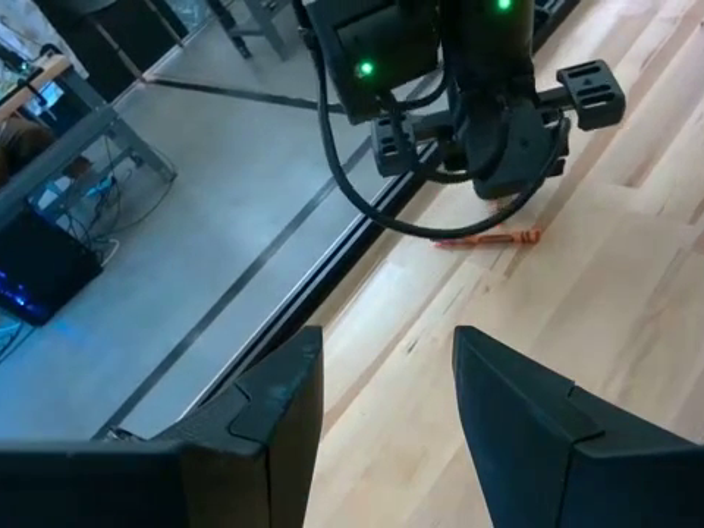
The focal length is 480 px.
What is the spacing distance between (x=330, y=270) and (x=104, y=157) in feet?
10.058

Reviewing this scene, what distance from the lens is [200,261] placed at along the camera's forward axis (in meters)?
2.281

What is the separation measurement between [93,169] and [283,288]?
6.024ft

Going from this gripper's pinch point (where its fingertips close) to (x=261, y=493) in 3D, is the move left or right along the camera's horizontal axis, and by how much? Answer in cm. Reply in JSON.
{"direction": "left", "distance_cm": 2.0}

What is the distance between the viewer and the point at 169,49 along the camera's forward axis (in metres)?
4.877

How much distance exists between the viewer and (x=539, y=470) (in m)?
0.068

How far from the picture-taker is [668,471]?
0.045m

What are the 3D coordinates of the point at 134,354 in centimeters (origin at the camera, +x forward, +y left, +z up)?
(206.1, 95.1, -39.4)

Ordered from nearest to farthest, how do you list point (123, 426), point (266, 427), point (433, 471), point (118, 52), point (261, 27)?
point (266, 427), point (433, 471), point (123, 426), point (261, 27), point (118, 52)

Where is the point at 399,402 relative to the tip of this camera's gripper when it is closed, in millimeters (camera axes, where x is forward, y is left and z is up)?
(235, -25, -80)

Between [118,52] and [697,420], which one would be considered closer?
[697,420]

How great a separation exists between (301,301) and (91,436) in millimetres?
1841

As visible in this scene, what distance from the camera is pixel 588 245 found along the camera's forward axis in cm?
35.4

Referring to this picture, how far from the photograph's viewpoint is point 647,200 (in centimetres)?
35.5

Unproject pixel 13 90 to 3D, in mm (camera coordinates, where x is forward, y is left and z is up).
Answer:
(2283, 1639, 843)

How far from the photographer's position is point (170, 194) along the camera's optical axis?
113.85 inches

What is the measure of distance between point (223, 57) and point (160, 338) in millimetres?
2929

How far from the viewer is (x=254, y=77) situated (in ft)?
11.416

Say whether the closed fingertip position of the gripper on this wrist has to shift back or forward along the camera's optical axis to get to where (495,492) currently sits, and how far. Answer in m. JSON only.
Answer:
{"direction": "back", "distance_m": 0.027}

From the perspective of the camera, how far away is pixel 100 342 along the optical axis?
7.329 feet

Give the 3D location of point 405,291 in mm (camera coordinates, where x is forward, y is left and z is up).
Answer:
(406, -46, -23)

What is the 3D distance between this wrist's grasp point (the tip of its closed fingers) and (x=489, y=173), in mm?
225

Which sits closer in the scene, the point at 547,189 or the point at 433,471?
the point at 433,471

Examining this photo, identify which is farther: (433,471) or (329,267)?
(329,267)

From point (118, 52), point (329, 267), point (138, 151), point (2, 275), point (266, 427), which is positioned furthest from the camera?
point (118, 52)

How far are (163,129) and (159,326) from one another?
212.4cm

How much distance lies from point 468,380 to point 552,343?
0.255m
